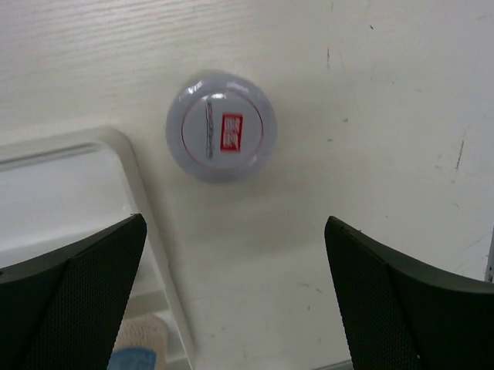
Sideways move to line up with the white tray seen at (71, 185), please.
left: 14.0 centimetres

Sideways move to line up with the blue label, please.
left: 9.8 centimetres

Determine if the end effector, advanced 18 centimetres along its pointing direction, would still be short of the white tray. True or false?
false

